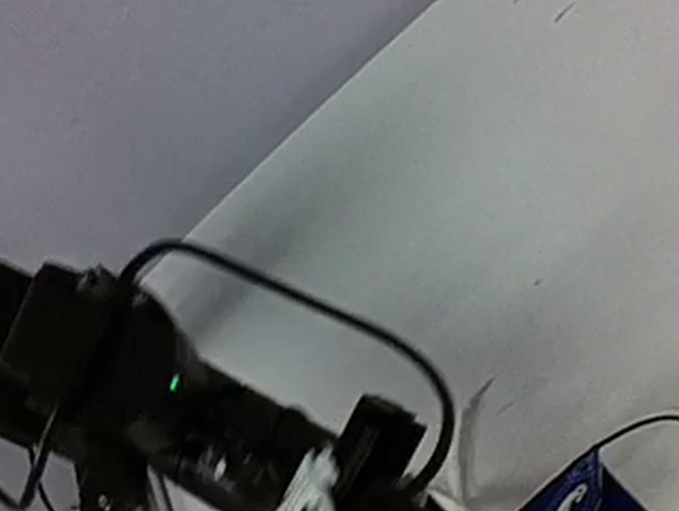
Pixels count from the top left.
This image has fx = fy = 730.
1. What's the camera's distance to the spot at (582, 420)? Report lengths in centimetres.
40.1 centimetres.
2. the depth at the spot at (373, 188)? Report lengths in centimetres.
61.3 centimetres.
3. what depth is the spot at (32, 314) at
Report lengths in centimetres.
25.3 centimetres.
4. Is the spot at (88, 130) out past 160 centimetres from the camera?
No.
